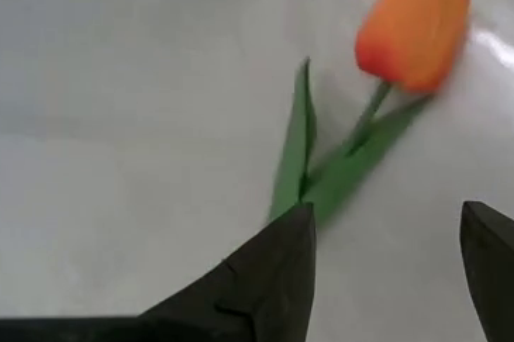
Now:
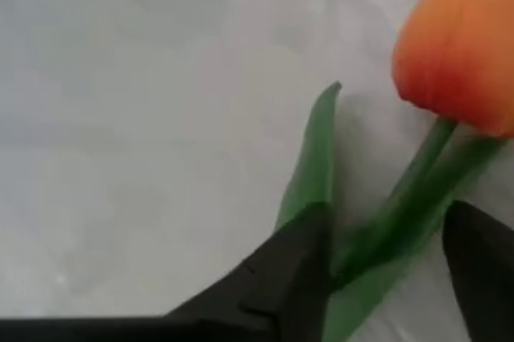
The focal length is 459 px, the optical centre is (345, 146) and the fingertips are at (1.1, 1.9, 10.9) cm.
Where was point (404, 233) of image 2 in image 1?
[361, 143]
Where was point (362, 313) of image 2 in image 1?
[334, 201]
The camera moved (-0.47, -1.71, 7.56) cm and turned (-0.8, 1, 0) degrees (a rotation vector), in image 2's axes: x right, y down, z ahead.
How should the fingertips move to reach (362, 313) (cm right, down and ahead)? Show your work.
Match in image 1: (334, 201)
Lens distortion: small
With the camera's turn undone = (334, 201) rotated by (0.8, -1, 0) degrees = (326, 195)
Parallax in y = 195 - 313 = -118 px
Pixels from centre = 195 - 146 = 49 px
Depth = (focal length * move down - pixels from centre * move ahead) / parallax = (459 * (-1.71) - 49 * 7.56) / (-118) = (-784.89 - 370.44) / (-118) = -1155.33 / (-118) = 9.8 cm
Right of the camera = (x - centre x) * depth / focal length = (362 - 345) * 9.8 / 459 = 0.4 cm
Down from the camera = (y - centre y) * depth / focal length = (313 - 146) * 9.8 / 459 = 3.6 cm
From the fingertips = (right, down, depth) - fingertips = (0.4, 3.6, 9.8) - (1.1, 1.9, 10.9) = (-0.7, 1.7, -1.1) cm
Between the fingers? maybe
